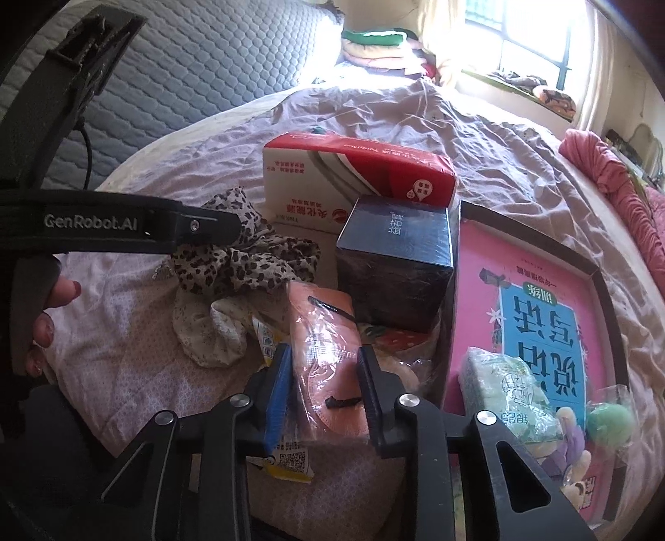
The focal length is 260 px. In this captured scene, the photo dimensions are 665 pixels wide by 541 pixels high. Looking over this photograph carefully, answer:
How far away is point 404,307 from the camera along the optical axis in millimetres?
170

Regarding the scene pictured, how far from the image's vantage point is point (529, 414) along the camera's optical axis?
3.31 inches

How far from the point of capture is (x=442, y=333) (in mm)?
162

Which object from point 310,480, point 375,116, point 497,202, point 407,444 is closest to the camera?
point 407,444

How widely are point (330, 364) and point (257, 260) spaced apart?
88 millimetres

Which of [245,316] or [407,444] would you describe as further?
[245,316]

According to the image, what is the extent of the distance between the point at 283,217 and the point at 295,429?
8.18 inches

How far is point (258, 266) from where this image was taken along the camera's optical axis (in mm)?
162

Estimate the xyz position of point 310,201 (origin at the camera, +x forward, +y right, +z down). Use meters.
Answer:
(0.235, -0.020, -0.065)

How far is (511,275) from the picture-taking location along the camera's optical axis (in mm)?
209

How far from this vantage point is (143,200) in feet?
0.246

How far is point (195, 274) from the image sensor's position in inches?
6.15

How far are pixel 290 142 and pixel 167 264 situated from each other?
15.5 cm

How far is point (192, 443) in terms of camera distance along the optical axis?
5.6 cm

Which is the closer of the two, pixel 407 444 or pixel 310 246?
pixel 407 444

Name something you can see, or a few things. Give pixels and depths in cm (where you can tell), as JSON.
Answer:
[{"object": "pink packaged mask", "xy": [324, 354], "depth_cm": 11.5}, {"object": "pink book", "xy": [541, 300], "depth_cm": 19.1}, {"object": "tray", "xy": [599, 283]}, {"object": "floral cloth", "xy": [203, 329], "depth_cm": 16.1}, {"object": "wipes pack", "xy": [507, 396], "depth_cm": 9.8}, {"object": "green ball", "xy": [611, 421]}]

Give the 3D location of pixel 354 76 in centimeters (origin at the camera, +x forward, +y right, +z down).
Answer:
(107.0, 12.3, -102.1)

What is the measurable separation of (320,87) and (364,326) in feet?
2.234
